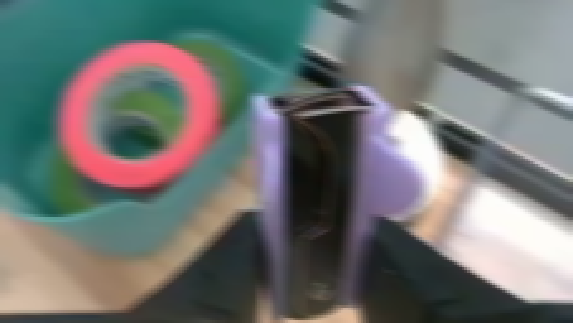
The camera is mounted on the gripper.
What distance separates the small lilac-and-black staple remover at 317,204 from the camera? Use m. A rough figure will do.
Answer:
About 0.08 m.
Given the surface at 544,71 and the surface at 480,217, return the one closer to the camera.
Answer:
The surface at 480,217.
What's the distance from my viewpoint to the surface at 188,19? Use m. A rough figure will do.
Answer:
About 0.44 m.
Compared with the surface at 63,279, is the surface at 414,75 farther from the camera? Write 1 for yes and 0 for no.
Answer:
0
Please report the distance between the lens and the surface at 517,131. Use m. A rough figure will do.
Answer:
About 0.35 m.
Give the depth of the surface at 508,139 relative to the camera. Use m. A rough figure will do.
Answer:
About 0.36 m.
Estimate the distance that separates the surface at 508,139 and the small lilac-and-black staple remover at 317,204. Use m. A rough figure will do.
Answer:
About 0.33 m.
